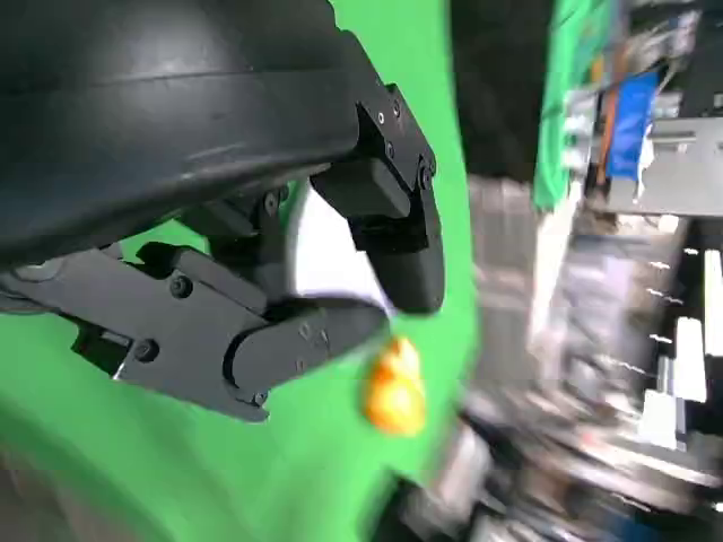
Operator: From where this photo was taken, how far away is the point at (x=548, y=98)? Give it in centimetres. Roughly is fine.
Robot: I'd say 96 cm.
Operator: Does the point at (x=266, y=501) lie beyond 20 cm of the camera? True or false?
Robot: true
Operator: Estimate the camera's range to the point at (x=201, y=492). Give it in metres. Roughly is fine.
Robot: Roughly 0.29 m.
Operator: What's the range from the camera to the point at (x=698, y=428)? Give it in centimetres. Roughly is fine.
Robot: Somewhere near 324 cm.
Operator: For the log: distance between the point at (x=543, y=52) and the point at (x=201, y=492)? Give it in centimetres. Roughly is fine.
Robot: My estimate is 97 cm.
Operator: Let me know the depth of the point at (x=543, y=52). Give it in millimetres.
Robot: Maybe 896 mm.
